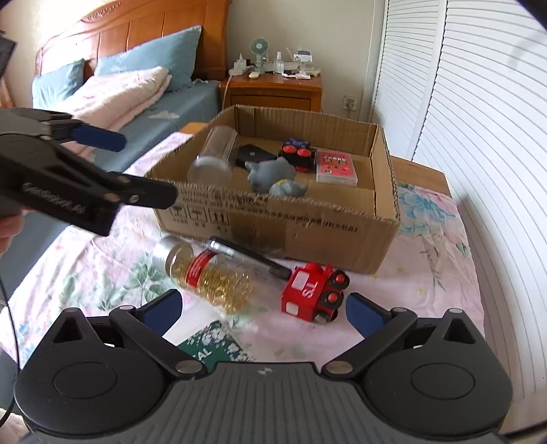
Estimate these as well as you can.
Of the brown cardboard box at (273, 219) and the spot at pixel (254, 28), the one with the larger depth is the spot at pixel (254, 28).
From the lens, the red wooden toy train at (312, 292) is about 206 mm away.
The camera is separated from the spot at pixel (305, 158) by 334 mm.
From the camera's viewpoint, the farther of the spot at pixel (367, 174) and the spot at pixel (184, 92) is the spot at pixel (184, 92).
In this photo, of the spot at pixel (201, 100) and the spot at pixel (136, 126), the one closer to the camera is the spot at pixel (136, 126).
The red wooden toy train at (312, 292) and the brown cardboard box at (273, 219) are 72 mm apart.
